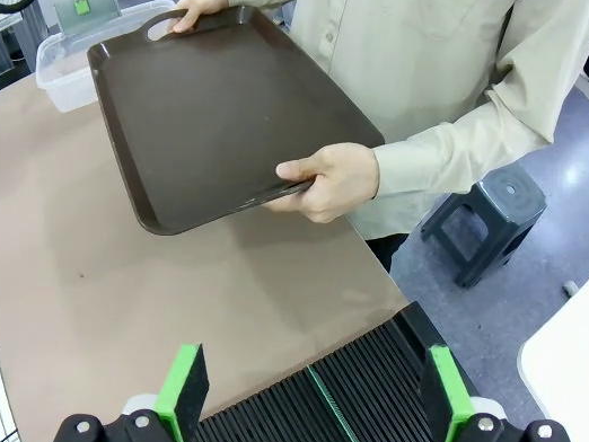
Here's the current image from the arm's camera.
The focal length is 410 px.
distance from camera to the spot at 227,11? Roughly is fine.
Approximately 0.61 metres
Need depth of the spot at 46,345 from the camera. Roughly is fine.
Approximately 0.50 metres
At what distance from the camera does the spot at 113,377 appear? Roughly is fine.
Approximately 0.48 metres
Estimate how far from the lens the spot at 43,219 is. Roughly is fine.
Approximately 0.61 metres
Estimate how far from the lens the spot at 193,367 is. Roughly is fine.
Approximately 0.13 metres
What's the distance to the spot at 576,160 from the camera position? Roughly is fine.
Approximately 1.97 metres
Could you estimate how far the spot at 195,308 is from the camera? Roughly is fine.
Approximately 0.54 metres
